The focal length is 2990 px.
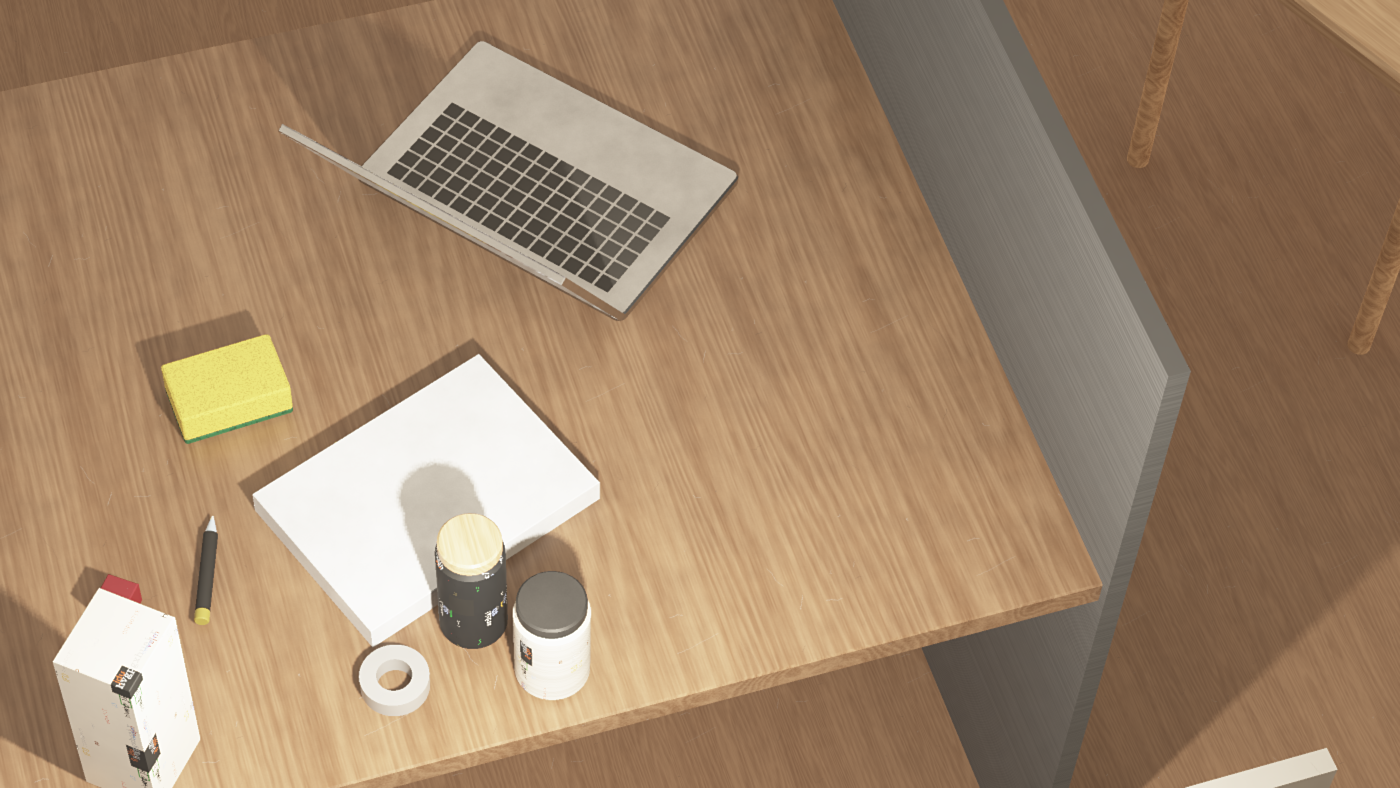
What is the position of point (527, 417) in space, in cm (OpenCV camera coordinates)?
(-16.0, 2.2, 277.3)

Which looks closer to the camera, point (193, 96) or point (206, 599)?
point (206, 599)

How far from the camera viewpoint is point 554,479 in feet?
8.970

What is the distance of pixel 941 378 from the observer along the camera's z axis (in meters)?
2.851

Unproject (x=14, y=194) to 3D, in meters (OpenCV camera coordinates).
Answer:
(-0.675, -0.196, 2.939)

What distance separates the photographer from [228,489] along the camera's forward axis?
9.020 feet

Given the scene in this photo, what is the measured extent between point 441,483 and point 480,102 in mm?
472

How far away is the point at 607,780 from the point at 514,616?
756 mm

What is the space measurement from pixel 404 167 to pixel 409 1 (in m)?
1.020

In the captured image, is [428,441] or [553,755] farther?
[553,755]

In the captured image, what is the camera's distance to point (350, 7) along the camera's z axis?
3.923m

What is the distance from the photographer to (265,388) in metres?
2.767

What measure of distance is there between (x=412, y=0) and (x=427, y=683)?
60.33 inches

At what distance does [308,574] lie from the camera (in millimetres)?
2700

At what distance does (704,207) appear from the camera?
9.663 ft

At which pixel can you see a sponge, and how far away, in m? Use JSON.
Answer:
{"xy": [227, 388], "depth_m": 2.766}

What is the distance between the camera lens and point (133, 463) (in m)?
2.762

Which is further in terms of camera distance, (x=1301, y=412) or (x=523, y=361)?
(x=1301, y=412)
